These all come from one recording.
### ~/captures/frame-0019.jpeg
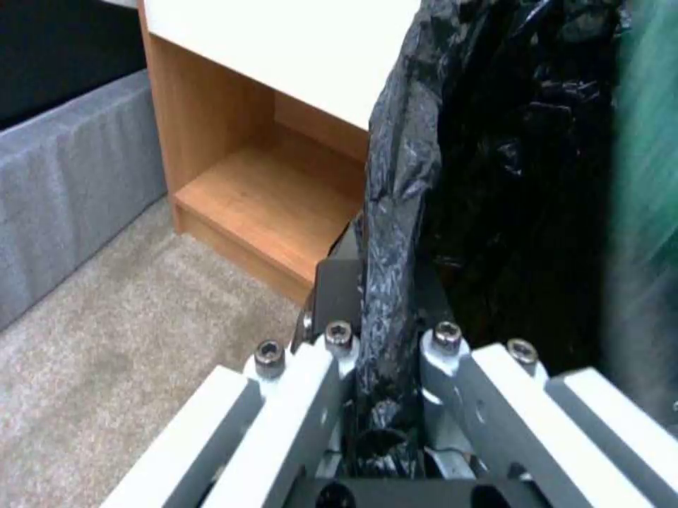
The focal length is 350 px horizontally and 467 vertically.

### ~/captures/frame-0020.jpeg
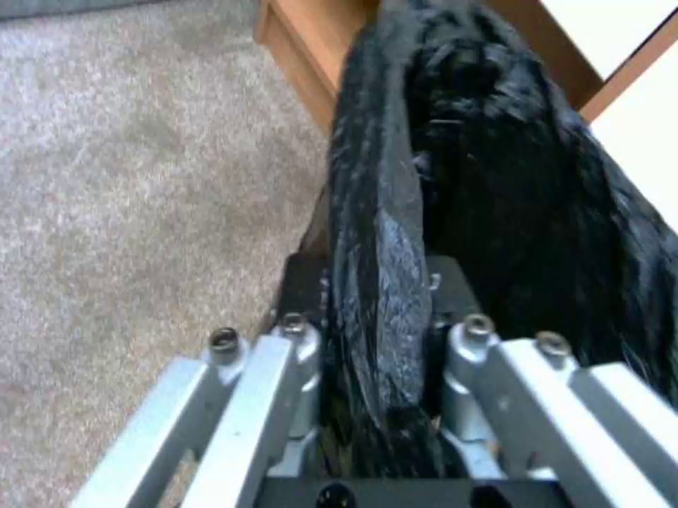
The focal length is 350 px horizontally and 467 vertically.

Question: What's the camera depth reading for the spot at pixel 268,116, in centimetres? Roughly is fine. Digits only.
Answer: 49

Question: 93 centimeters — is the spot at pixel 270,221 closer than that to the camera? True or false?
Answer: true

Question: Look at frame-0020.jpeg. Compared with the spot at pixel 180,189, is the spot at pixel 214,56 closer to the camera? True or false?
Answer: false

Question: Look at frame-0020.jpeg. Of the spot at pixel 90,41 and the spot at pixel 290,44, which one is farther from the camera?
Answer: spot at pixel 290,44

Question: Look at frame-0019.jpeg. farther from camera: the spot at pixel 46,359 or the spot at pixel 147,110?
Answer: spot at pixel 147,110

